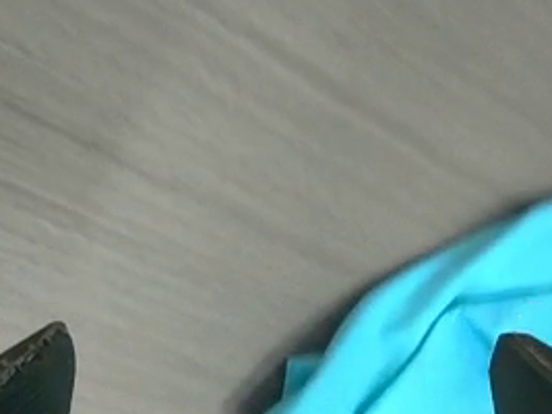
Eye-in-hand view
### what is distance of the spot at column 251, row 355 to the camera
About 13.6 inches.

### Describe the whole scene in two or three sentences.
A close view looks down on a greyish surface with faint wood-like streaks. A bright turquoise piece of fabric lies folded in the lower right, casting a soft shadow along its edge. Dark gripper fingertips show at the bottom left and bottom right.

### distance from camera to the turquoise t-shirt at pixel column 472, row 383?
About 15.2 inches.

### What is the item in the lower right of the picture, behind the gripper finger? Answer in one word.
Cloth

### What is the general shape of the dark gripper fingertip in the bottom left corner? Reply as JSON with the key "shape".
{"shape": "rounded wedge"}

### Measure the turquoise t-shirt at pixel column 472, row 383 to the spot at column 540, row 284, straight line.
About 2.3 inches.

